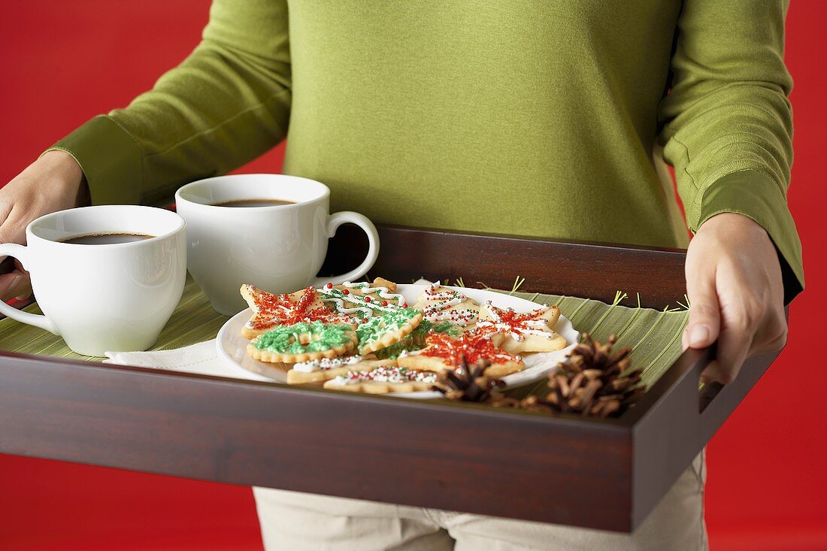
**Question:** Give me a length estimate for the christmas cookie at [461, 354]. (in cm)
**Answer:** approximately 7.5 cm

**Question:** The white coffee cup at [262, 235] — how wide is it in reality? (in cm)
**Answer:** approximately 13.5 cm

